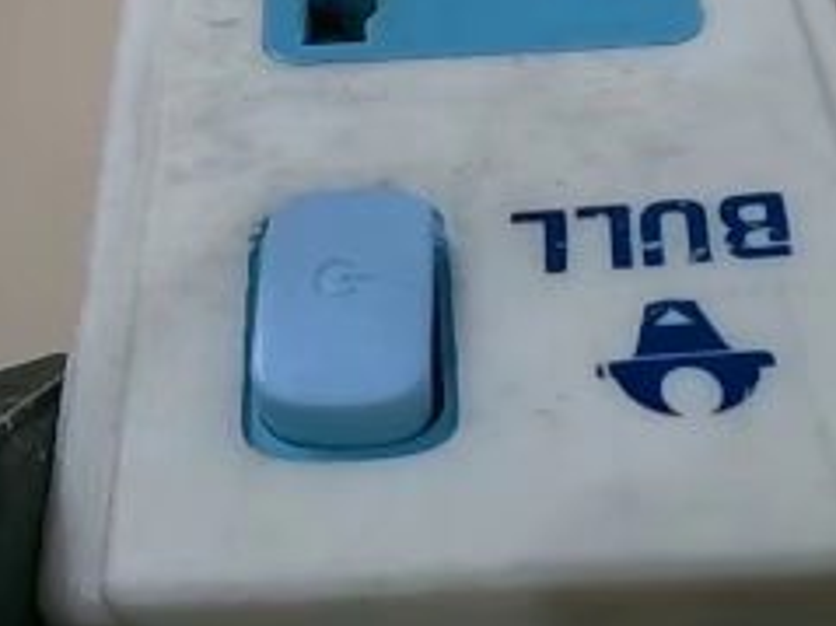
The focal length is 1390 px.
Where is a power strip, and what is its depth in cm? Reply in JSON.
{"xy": [508, 96], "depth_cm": 9.4}
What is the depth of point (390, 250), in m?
0.081
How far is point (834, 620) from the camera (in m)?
0.074
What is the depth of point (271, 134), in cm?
9.2
